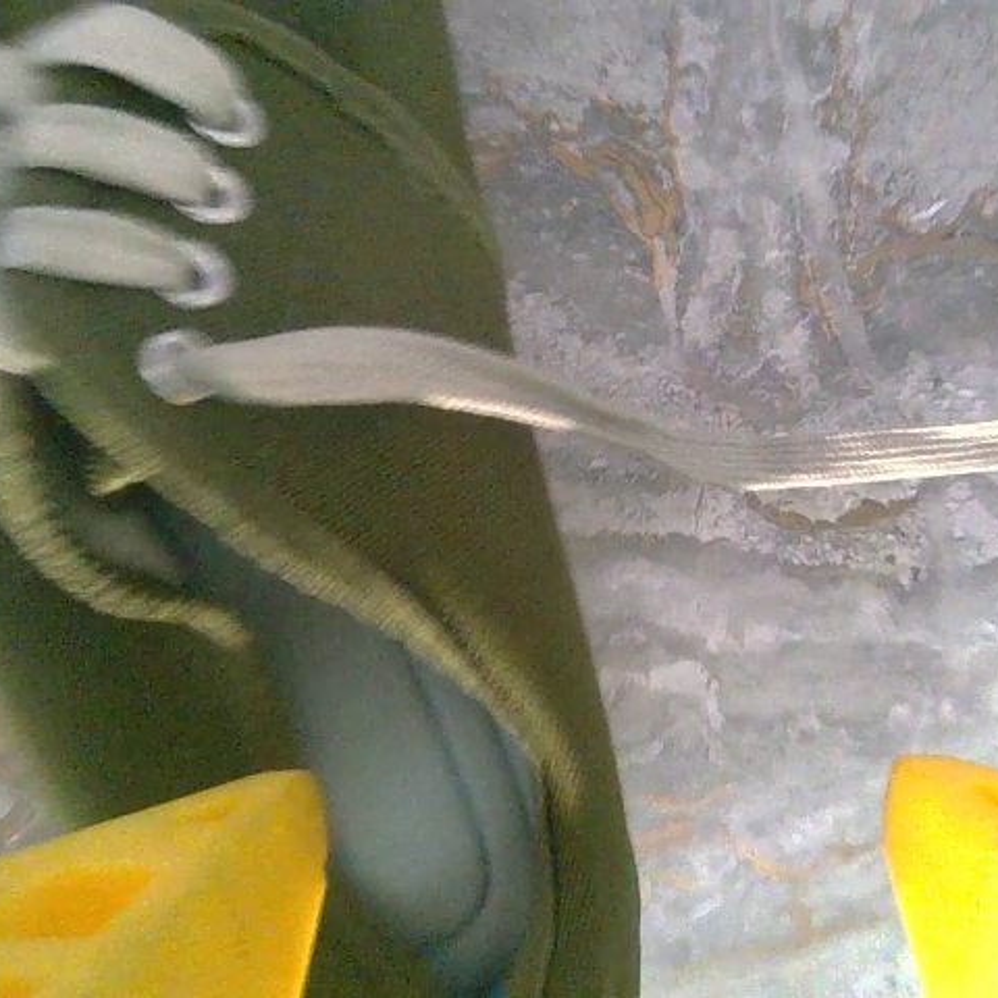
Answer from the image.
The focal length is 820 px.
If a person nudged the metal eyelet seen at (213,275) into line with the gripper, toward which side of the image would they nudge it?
right

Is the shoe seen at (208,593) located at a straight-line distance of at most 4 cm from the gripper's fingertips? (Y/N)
N

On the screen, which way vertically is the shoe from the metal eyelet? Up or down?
down

